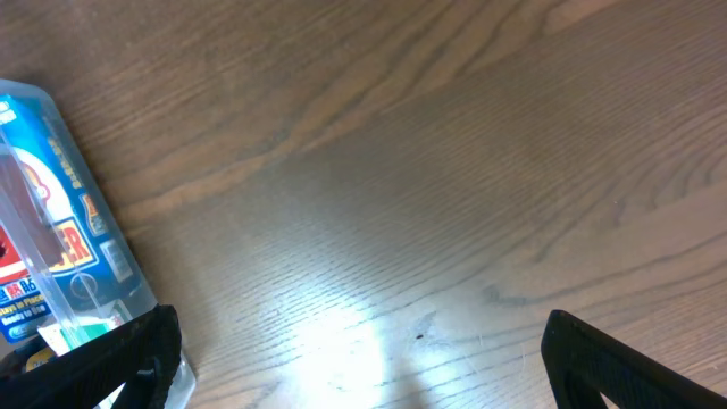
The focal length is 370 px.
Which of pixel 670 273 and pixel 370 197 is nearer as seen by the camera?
pixel 370 197

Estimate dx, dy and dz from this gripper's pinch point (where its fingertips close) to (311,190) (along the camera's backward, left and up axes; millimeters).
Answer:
(-220, 41, 46)

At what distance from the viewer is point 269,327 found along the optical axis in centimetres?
33.8

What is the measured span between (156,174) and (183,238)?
0.191 ft

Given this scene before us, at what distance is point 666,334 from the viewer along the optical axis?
0.354m

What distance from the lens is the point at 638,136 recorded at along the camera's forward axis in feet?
1.031

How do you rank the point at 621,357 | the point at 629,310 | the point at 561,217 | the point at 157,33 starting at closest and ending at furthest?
the point at 621,357 < the point at 157,33 < the point at 561,217 < the point at 629,310

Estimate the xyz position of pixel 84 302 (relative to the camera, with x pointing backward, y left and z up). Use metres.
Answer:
(-0.272, 0.205, -0.074)

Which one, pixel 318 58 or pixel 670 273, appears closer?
pixel 318 58

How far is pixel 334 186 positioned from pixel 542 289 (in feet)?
0.702

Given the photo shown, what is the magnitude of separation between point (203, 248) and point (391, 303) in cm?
17.4

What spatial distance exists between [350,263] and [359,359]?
9.7cm

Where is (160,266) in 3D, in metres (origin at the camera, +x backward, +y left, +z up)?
(-0.323, 0.176, -0.056)

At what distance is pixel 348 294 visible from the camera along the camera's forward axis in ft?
1.097

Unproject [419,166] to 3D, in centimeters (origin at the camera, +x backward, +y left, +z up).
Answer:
(-31.3, -5.1, 3.1)

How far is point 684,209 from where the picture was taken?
1.080ft

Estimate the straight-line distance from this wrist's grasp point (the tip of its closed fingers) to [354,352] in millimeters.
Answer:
273

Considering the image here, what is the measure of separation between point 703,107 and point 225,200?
1.360 ft

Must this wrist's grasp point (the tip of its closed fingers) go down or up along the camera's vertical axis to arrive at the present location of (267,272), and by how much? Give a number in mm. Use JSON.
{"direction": "down", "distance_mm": 27}

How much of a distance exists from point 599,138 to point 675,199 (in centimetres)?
9.5

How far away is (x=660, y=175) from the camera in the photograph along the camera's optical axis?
0.322 metres

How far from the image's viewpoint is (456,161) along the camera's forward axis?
12.34 inches

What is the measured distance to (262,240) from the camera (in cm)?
32.2

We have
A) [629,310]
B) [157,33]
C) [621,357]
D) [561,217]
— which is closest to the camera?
[621,357]

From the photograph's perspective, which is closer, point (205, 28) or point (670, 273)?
point (205, 28)

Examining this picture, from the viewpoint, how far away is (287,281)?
33.0cm

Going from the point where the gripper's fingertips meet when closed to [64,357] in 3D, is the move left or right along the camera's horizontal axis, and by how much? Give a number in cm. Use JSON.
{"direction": "left", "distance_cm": 5.3}
